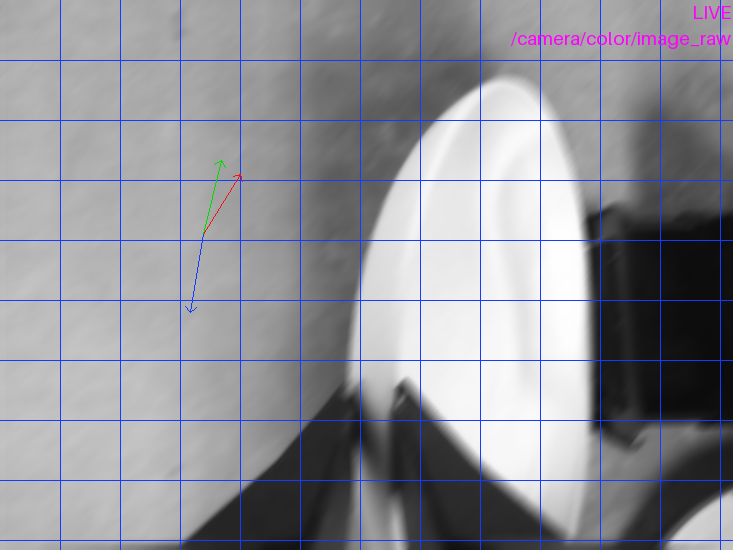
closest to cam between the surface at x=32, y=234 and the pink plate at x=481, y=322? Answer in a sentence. From the camera's viewpoint, the closer of the surface at x=32, y=234 and the pink plate at x=481, y=322 is the pink plate at x=481, y=322.
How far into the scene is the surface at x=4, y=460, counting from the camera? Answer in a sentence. Looking through the camera, the surface at x=4, y=460 is about 28.1 centimetres away.
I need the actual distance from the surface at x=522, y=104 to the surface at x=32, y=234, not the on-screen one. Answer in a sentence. The straight-line distance between the surface at x=522, y=104 and the surface at x=32, y=234 is 26.9 centimetres.
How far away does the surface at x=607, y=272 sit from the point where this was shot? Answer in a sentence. The distance between the camera and the surface at x=607, y=272 comes out to 24.7 centimetres.
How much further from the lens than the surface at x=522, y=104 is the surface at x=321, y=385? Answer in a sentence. Taking the surface at x=522, y=104 as the reference, the surface at x=321, y=385 is farther away by 11.1 centimetres.
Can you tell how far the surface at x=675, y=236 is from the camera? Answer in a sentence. The depth of the surface at x=675, y=236 is 29.3 centimetres.
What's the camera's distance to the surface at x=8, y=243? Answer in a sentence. From the lens, the surface at x=8, y=243 is about 29.1 centimetres away.
